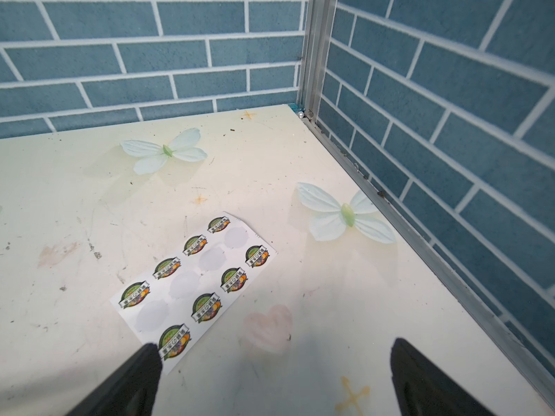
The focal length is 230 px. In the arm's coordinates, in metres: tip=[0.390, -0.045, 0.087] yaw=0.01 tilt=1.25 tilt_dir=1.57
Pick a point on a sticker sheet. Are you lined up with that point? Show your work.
Sticker sheet: at (171, 303)
Spot straight below the gripper: (266, 392)
Gap right in the image ≈ -0.074 m
Gap up in the image ≈ 0.052 m
Image right, in the arm's axes = (cos(yaw), sin(yaw)) = (cos(0.01), sin(0.01)) = (1.000, 0.010)
Image up, in the arm's axes = (-sin(yaw), cos(yaw)) = (-0.010, 1.000)
Move = gap right × image right + gap up × image up = -0.074 × (1.000, 0.010) + 0.052 × (-0.010, 1.000) = (-0.075, 0.051) m
Goal = tip + move = (0.390, -0.045) + (-0.075, 0.051) = (0.315, 0.006) m
Distance to move = √((-0.075)² + 0.051²) = 0.091 m
Lined up (within 0.02 m)? 0.091 ≥ 0.02, so no
